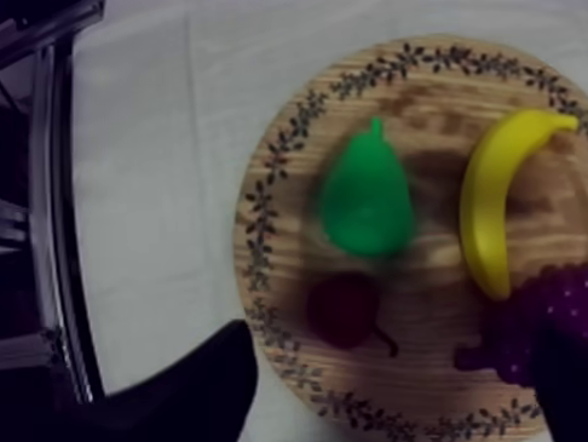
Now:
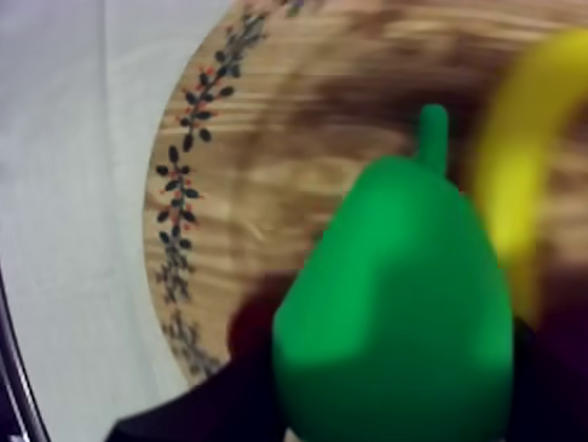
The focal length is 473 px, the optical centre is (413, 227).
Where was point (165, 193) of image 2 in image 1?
[252, 212]
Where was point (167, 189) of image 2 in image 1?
[254, 210]
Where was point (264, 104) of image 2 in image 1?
[324, 156]
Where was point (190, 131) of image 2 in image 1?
[272, 171]
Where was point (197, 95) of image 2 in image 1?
[277, 146]
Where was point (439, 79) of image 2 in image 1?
[438, 143]
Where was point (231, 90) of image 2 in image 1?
[302, 145]
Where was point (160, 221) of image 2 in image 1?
[247, 232]
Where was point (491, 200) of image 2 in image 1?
[475, 212]
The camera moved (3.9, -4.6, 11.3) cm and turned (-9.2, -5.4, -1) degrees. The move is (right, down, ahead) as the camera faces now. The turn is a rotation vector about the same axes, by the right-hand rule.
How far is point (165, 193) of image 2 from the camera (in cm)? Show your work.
Same point in image 1: (252, 212)
Lens distortion: too large to triangulate
Estimated depth ≈ 20.8 cm
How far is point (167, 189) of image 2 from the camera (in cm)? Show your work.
Same point in image 1: (254, 210)
Lens distortion: too large to triangulate
Estimated depth ≈ 20.8 cm
